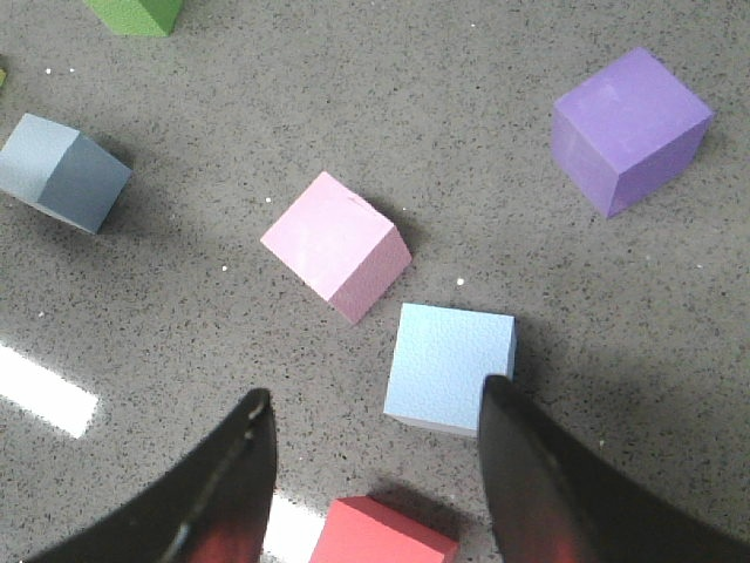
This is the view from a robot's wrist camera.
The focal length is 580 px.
Operator: In standard image coordinates, is the x value of the blue block at column 55, row 169 greater than half the image width?
Robot: no
Operator: If my eyes are on the purple cube at column 628, row 129 and I'm where the camera is, should I glance right or left to spot the blue block at column 55, row 169?
Robot: left
Operator: To centre the purple cube at column 628, row 129 in the shot, which way should the camera pan, right or left?
Robot: right
